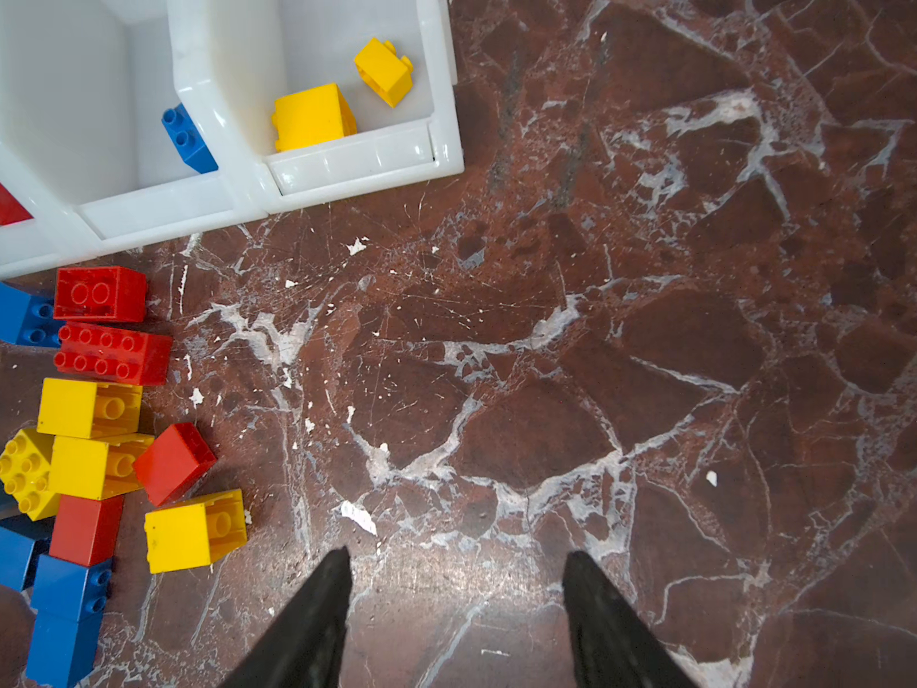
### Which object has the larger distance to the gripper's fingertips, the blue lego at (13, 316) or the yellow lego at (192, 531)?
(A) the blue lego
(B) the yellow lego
(A) the blue lego

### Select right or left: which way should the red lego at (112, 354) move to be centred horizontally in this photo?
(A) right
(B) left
(A) right

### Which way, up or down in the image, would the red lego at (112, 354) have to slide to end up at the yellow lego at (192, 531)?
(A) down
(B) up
(A) down

